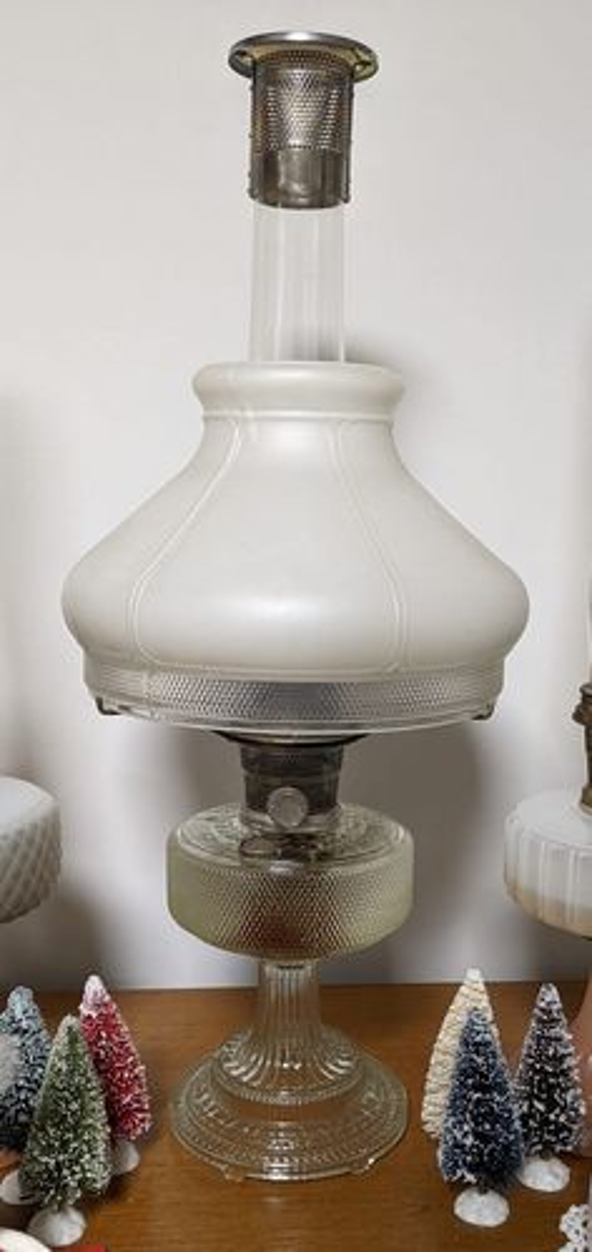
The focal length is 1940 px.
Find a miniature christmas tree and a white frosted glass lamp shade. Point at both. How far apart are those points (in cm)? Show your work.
Miniature christmas tree: pixel (66, 1140), depth ≈ 114.4 cm
White frosted glass lamp shade: pixel (297, 573), depth ≈ 107.2 cm
Difference in the image plane ≈ 35.9 cm
Depth difference = 114.4 − 107.2 = 7.2 cm
Total distance = √(difference in the image plane² + depth difference²) = √(35.9² + 7.2²) = 36.6 cm
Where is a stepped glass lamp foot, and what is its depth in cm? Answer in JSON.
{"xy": [289, 1092], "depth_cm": 126.6}
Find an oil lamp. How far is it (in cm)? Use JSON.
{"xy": [297, 646], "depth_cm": 106.0}
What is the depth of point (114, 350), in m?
1.437
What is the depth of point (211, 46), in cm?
141.4
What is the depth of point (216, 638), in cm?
107.0
